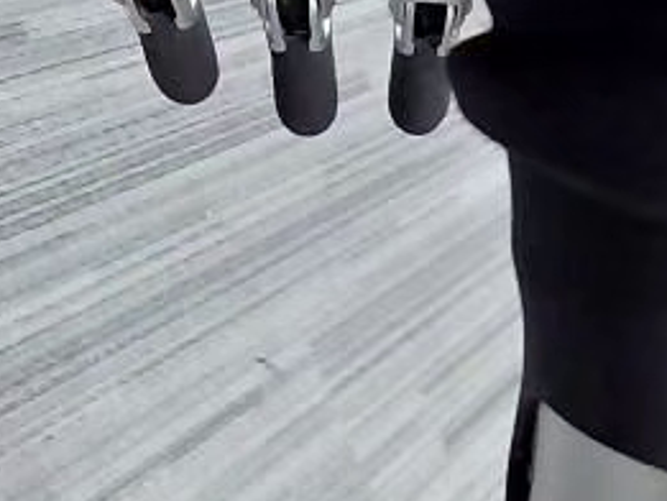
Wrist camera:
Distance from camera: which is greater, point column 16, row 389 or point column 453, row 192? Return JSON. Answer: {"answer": "point column 453, row 192"}
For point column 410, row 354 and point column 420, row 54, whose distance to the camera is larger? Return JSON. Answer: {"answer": "point column 410, row 354"}
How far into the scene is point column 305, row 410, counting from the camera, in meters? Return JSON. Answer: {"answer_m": 0.732}
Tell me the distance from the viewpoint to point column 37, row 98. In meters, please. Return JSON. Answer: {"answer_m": 0.626}
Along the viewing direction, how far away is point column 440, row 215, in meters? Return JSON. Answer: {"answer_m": 0.848}
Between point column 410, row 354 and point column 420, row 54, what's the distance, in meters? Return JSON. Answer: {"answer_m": 0.663}
